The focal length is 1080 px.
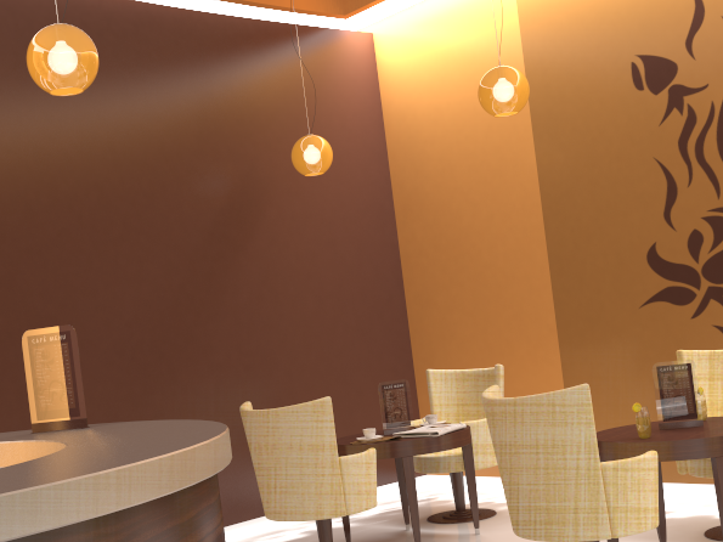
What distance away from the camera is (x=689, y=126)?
6985mm

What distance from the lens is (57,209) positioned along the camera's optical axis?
6701 millimetres

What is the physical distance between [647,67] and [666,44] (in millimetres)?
191

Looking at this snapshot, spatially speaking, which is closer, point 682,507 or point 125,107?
point 682,507

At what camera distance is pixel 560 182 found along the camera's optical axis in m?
7.75

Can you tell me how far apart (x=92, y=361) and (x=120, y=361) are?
0.75 feet

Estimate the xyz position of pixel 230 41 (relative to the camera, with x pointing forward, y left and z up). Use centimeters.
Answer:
(807, 98, 170)

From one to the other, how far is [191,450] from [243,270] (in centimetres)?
512

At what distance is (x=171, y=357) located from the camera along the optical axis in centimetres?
728

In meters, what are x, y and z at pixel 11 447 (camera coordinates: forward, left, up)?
(3.91, 1.30, -0.65)

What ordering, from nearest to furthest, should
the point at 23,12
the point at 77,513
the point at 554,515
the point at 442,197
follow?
1. the point at 77,513
2. the point at 554,515
3. the point at 23,12
4. the point at 442,197

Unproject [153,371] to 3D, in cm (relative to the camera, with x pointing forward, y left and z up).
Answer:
(715, 139, -67)

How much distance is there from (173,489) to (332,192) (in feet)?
19.8

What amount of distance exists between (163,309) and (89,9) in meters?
2.04

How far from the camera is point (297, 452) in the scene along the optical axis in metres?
5.83

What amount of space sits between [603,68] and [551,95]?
1.50ft

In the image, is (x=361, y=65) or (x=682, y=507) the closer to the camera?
(x=682, y=507)

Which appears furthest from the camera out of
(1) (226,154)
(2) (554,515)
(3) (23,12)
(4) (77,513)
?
(1) (226,154)

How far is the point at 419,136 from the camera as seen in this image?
8.77 m

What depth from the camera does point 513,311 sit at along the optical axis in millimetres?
8127

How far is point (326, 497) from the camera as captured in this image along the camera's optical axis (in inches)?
230

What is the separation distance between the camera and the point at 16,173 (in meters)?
6.47

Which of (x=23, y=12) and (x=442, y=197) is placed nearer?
(x=23, y=12)
